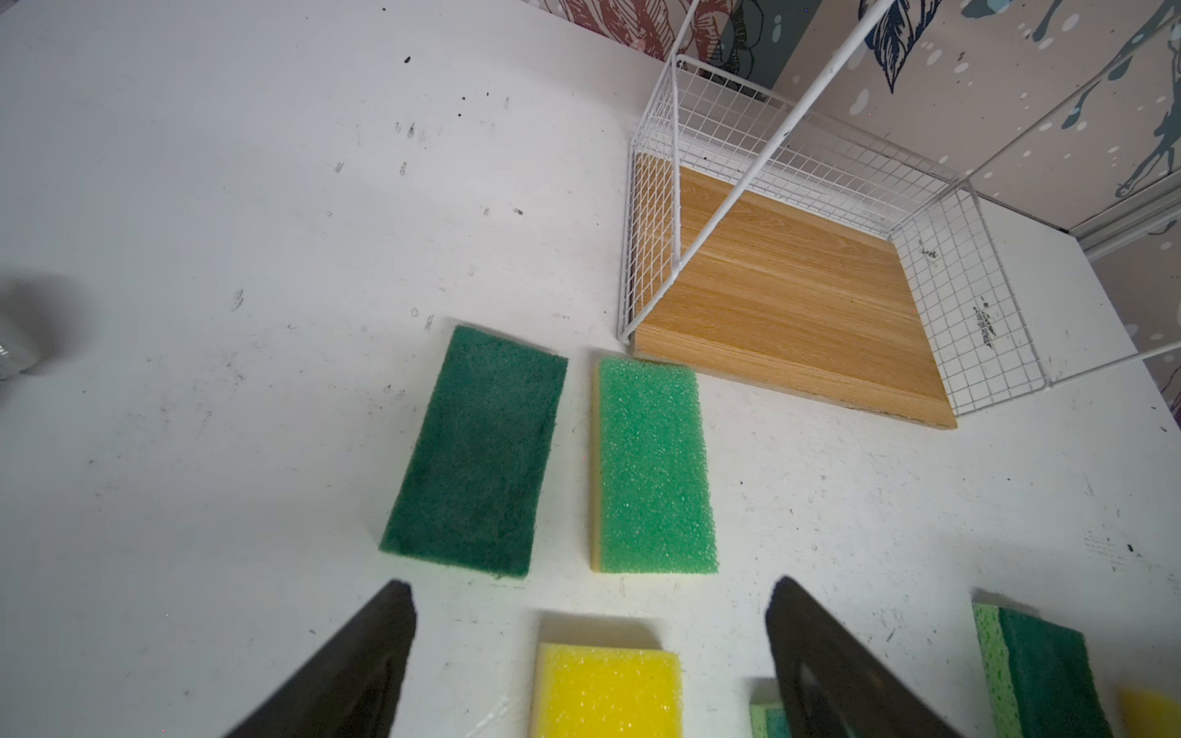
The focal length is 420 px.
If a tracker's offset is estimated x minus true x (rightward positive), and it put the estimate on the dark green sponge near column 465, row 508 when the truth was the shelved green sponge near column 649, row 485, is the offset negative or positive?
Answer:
Negative.
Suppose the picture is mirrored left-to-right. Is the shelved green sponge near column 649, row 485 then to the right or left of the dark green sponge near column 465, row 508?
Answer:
Left.
